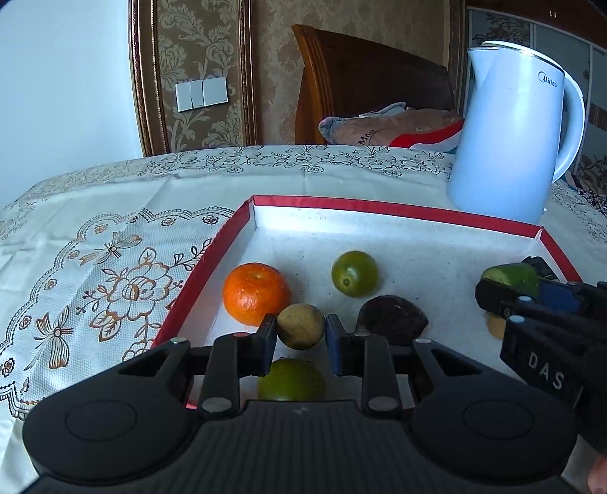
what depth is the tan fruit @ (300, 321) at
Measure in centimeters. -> 13.8 centimeters
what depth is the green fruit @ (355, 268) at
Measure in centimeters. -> 18.7 centimeters
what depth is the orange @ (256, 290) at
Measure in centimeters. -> 16.6 centimeters
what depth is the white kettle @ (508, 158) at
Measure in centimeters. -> 24.7 centimeters
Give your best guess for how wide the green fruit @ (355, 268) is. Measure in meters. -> 0.032 meters
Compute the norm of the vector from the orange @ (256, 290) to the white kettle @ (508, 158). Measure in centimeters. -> 30.6 centimeters
